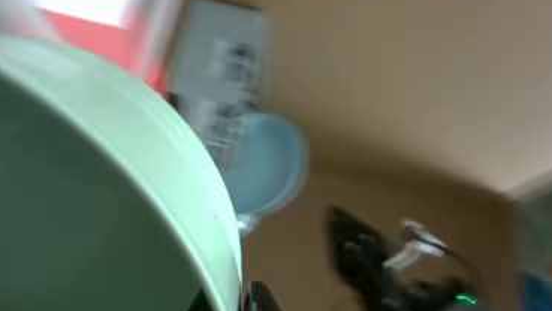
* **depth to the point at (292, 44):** 764 millimetres.
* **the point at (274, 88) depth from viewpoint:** 900 millimetres.
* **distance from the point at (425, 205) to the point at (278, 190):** 615 millimetres.
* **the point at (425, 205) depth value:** 1254 millimetres.
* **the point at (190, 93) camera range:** 607 millimetres.
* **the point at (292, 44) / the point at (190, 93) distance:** 228 millimetres.
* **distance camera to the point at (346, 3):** 666 millimetres.
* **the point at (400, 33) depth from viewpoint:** 708 millimetres.
